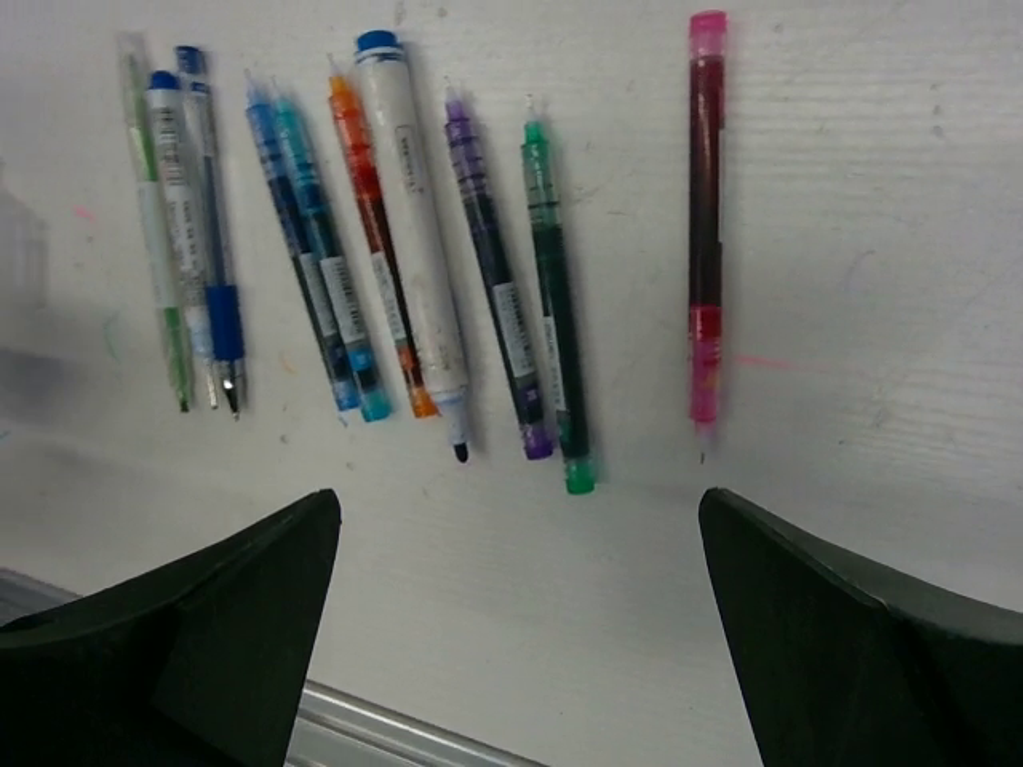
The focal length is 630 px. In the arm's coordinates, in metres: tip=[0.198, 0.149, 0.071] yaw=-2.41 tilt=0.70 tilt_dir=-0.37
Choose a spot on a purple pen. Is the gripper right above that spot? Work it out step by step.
Purple pen: pixel (464, 143)
Where the gripper would land: (583, 407)
Offset right in the image ≈ -0.039 m
Offset up in the image ≈ 0.079 m
Image right, in the arm's axes = (cos(yaw), sin(yaw)) = (cos(-2.41), sin(-2.41)) = (-0.744, -0.668)
Image up, in the arm's axes = (-sin(yaw), cos(yaw)) = (0.668, -0.744)
Move = offset right × image right + offset up × image up = -0.039 × (-0.744, -0.668) + 0.079 × (0.668, -0.744) = (0.082, -0.033) m
Target = tip + move = (0.198, 0.149) + (0.082, -0.033) = (0.280, 0.116) m
Length of the move = √(0.082² + (-0.033)²) = 0.088 m
Lined up (within 0.02 m)? 0.088 ≥ 0.02, so no
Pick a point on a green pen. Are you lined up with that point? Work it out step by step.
Green pen: pixel (133, 56)
Where the gripper would land: (583, 407)
Offset right in the image ≈ -0.178 m
Offset up in the image ≈ 0.117 m
Image right, in the arm's axes = (cos(yaw), sin(yaw)) = (cos(-2.41), sin(-2.41)) = (-0.744, -0.668)
Image up, in the arm's axes = (-sin(yaw), cos(yaw)) = (0.668, -0.744)
Move = offset right × image right + offset up × image up = -0.178 × (-0.744, -0.668) + 0.117 × (0.668, -0.744) = (0.211, 0.032) m
Target = tip + move = (0.198, 0.149) + (0.211, 0.032) = (0.409, 0.181) m
Length of the move = √(0.211² + 0.032²) = 0.213 m
Lined up (within 0.02 m)? 0.213 ≥ 0.02, so no
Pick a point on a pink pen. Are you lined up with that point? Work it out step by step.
Pink pen: pixel (708, 24)
Where the gripper would land: (583, 407)
Offset right in the image ≈ 0.031 m
Offset up in the image ≈ 0.106 m
Image right, in the arm's axes = (cos(yaw), sin(yaw)) = (cos(-2.41), sin(-2.41)) = (-0.744, -0.668)
Image up, in the arm's axes = (-sin(yaw), cos(yaw)) = (0.668, -0.744)
Move = offset right × image right + offset up × image up = 0.031 × (-0.744, -0.668) + 0.106 × (0.668, -0.744) = (0.048, -0.100) m
Target = tip + move = (0.198, 0.149) + (0.048, -0.100) = (0.246, 0.049) m
Length of the move = √(0.048² + (-0.100)²) = 0.111 m
Lined up (within 0.02 m)? 0.111 ≥ 0.02, so no
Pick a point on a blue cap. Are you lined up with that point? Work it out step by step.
Blue cap: pixel (162, 80)
Where the gripper would land: (583, 407)
Offset right in the image ≈ -0.157 m
Offset up in the image ≈ 0.106 m
Image right, in the arm's axes = (cos(yaw), sin(yaw)) = (cos(-2.41), sin(-2.41)) = (-0.744, -0.668)
Image up, in the arm's axes = (-sin(yaw), cos(yaw)) = (0.668, -0.744)
Move = offset right × image right + offset up × image up = -0.157 × (-0.744, -0.668) + 0.106 × (0.668, -0.744) = (0.188, 0.026) m
Target = tip + move = (0.198, 0.149) + (0.188, 0.026) = (0.386, 0.175) m
Length of the move = √(0.188² + 0.026²) = 0.190 m
Lined up (within 0.02 m)? 0.190 ≥ 0.02, so no
